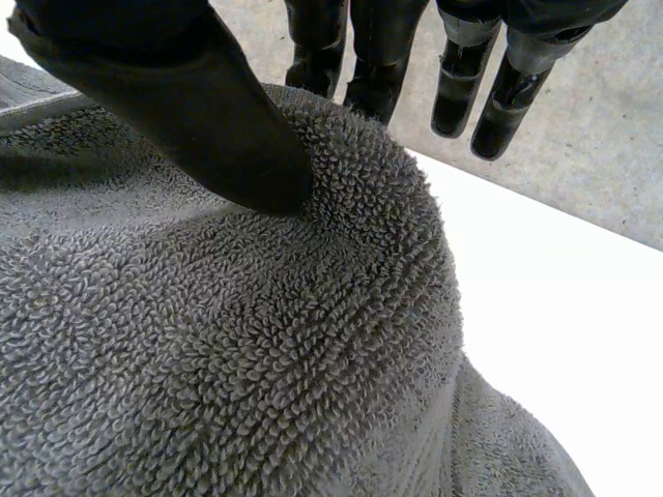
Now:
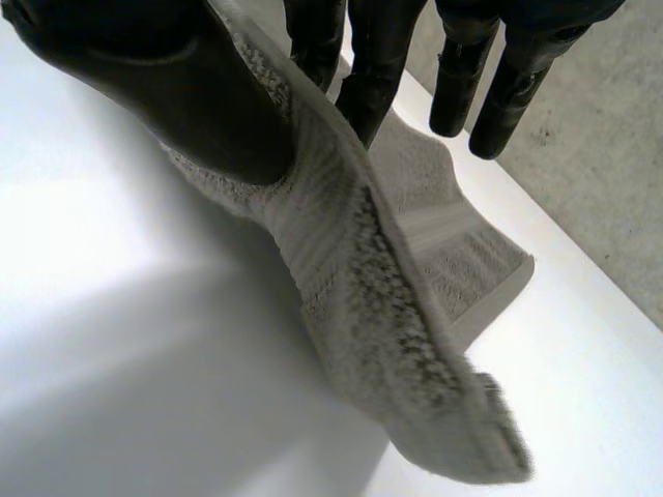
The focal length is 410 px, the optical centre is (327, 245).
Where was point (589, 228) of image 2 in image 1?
[593, 201]
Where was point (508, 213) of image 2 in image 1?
[510, 219]
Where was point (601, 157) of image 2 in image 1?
[571, 131]
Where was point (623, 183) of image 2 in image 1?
[604, 147]
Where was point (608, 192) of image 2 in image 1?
[594, 160]
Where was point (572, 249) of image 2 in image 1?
[587, 228]
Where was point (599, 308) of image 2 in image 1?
[649, 278]
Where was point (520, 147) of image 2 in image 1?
hidden
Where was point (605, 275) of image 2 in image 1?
[632, 241]
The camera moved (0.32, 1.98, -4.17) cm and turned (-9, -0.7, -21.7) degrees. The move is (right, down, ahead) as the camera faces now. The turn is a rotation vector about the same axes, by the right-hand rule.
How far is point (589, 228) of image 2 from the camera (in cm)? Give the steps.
Match in image 1: (593, 201)
Lens distortion: small
Corrected for the turn = (593, 201) rotated by (9, 0.7, 21.7) degrees = (612, 241)
Shift in x = 612 − 589 = 23 px
Pixels from centre = 612 − 327 = 285 px
Depth = (focal length × move right − pixels from centre × move ahead) / shift = (410 × 0.32 − 285 × (-4.17)) / 23 = (131.2 − (-1188.45)) / 23 = 1319.65 / 23 = 57.4 cm
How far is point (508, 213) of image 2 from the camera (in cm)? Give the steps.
Match in image 1: (510, 219)
Lens distortion: small
Corrected for the turn = (510, 219) rotated by (9, 0.7, 21.7) degrees = (526, 227)
Shift in x = 526 − 508 = 18 px
Pixels from centre = 526 − 327 = 199 px
Depth = (focal length × move right − pixels from centre × move ahead) / shift = (410 × 0.32 − 199 × (-4.17)) / 18 = (131.2 − (-829.83)) / 18 = 961.03 / 18 = 53.4 cm
